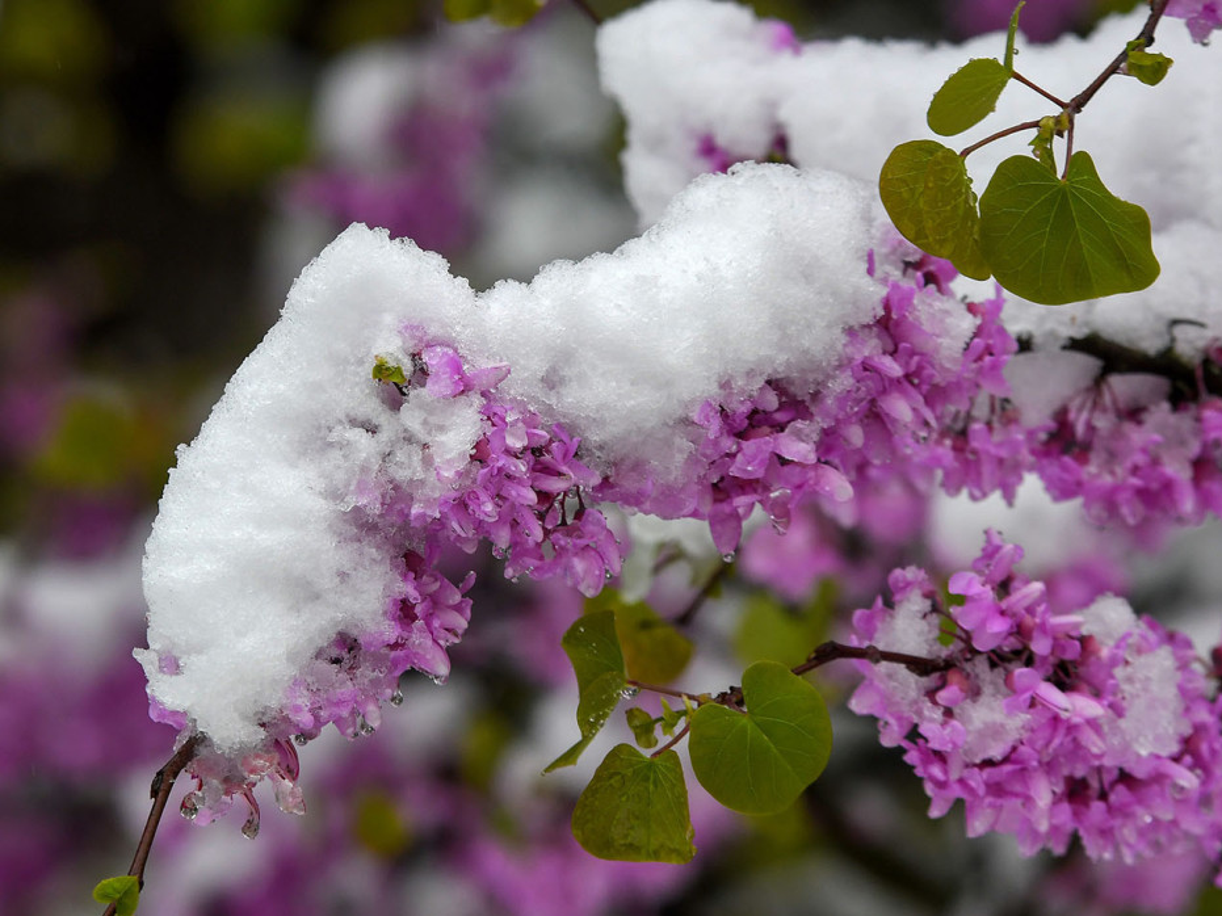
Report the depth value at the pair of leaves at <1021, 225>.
approx. 34.9 cm
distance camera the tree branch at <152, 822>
approx. 33.0 cm
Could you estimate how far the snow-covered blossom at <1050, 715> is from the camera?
approx. 36.7 cm
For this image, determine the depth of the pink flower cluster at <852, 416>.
approx. 37.7 cm
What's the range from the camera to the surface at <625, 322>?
approx. 35.8 cm
